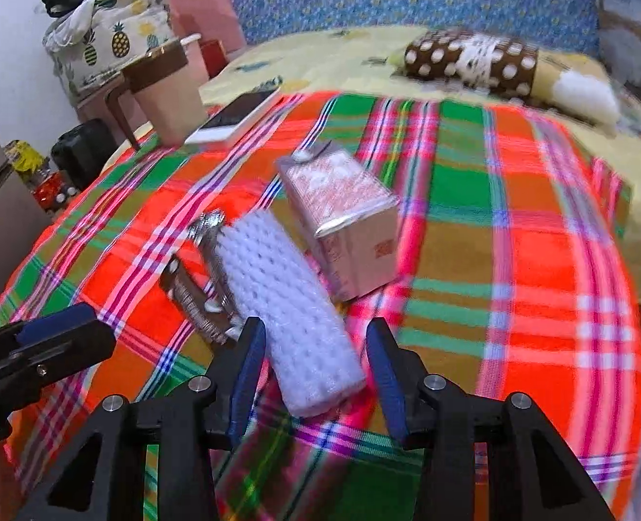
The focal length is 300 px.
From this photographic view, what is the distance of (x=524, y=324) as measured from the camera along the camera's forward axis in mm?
119

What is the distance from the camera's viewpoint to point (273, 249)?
0.470 ft

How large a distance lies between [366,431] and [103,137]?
46.69 inches

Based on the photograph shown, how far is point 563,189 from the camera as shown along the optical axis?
6.29 inches

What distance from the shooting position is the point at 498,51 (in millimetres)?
401

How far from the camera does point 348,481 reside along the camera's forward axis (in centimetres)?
9.7

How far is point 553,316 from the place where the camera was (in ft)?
0.376

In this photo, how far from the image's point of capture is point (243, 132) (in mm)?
302

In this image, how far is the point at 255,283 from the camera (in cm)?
13.3

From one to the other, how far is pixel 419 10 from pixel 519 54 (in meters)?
0.724

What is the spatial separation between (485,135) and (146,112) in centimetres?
38.1

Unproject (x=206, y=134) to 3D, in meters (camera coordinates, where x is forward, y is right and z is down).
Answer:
(0.308, -0.132, -0.146)

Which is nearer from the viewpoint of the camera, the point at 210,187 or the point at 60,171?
the point at 210,187

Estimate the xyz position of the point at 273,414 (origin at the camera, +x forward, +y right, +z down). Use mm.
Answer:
(122, -21, 70)

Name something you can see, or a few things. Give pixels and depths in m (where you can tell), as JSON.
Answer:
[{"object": "white foam net sleeve", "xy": [293, 313]}, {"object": "plaid cloth", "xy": [489, 270], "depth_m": 0.142}, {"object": "small pink drink carton", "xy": [344, 217], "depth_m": 0.119}]

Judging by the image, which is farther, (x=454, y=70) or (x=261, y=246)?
(x=454, y=70)

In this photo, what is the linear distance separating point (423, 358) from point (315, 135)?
0.213 metres

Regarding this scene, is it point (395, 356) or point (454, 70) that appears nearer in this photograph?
point (395, 356)
